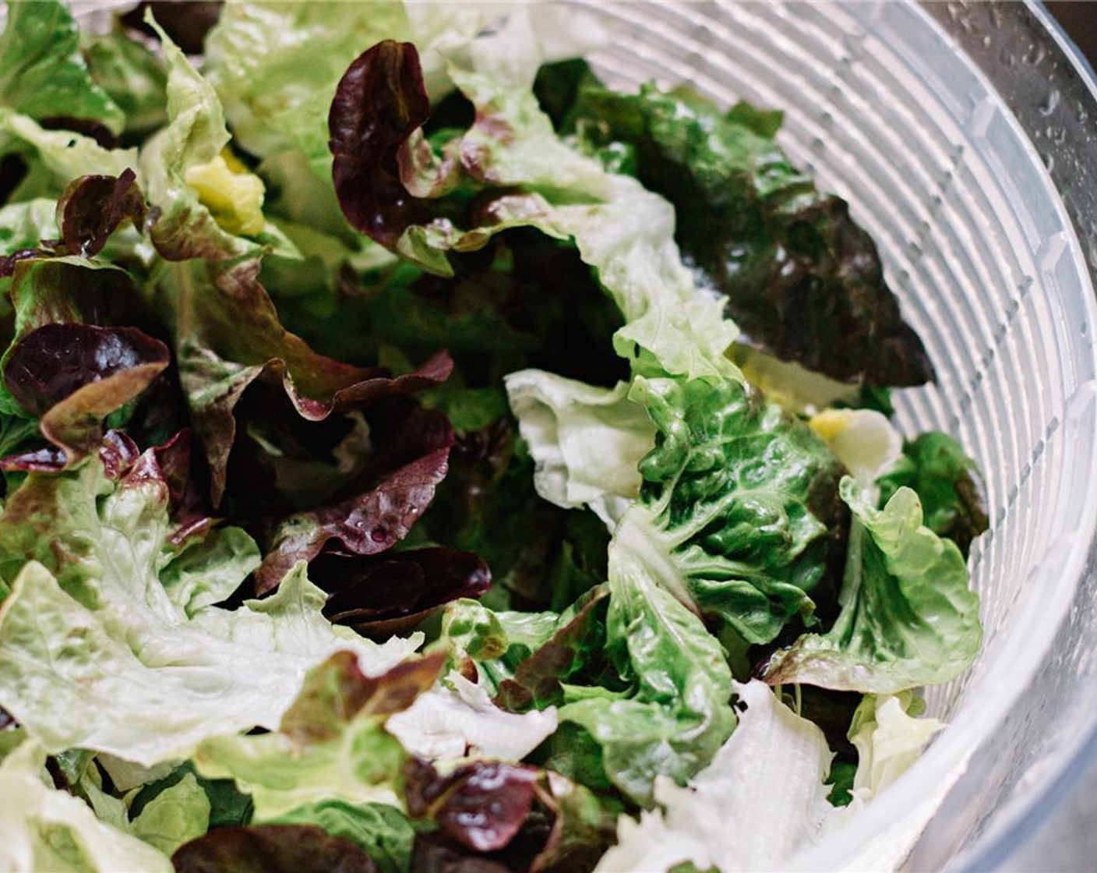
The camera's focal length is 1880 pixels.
The torn lettuce piece seen at (537, 199) lies at roughly 391 millimeters from the camera.
The estimated depth of the dark purple lettuce leaf seen at (763, 233) from the camera is 405 millimeters.
Of the point at (771, 531) and the point at (821, 97), the lower depth value goes to the point at (771, 531).
